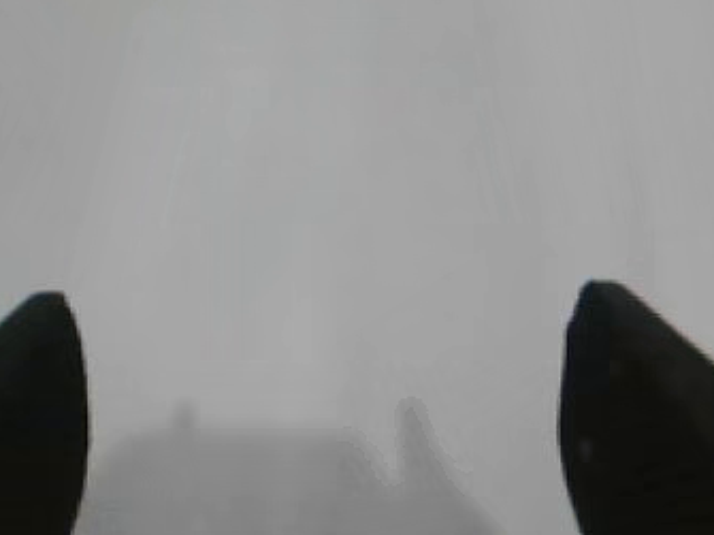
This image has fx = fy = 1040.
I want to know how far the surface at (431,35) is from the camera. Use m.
0.354 m

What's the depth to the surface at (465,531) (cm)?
27.2 cm

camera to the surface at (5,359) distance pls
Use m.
0.102 m

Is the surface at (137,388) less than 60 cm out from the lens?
yes

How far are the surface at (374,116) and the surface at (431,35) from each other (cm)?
4.1 cm

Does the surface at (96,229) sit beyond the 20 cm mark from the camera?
yes

